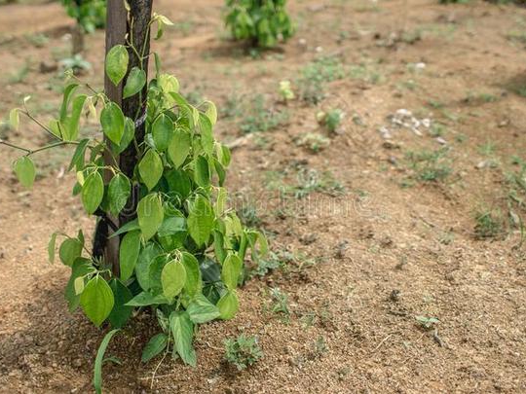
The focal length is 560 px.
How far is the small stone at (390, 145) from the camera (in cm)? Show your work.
Edges: (382, 145), (401, 145)
Real span: about 11.3 cm
Span in the image = 401 - 382 = 19 px
Depth = focal length * real span / span in the image = 560 * 11.3 / 19 = 333.1 cm
